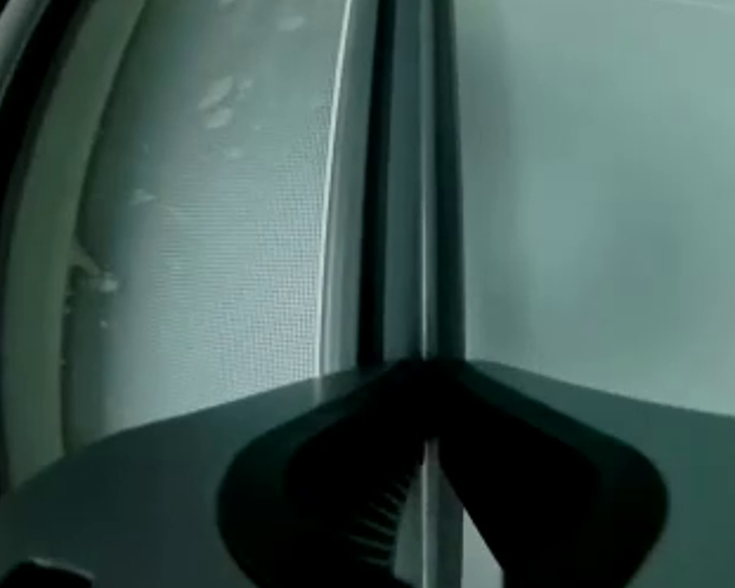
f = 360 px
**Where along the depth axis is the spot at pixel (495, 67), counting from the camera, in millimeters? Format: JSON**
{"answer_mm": 168}

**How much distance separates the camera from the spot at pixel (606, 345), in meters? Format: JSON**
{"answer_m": 0.154}

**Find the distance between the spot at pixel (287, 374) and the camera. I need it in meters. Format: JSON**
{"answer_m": 0.199}

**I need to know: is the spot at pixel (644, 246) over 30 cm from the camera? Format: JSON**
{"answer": false}

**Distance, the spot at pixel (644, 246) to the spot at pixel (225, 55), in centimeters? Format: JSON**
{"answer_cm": 30.1}

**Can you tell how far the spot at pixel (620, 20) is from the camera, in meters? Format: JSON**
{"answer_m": 0.144}

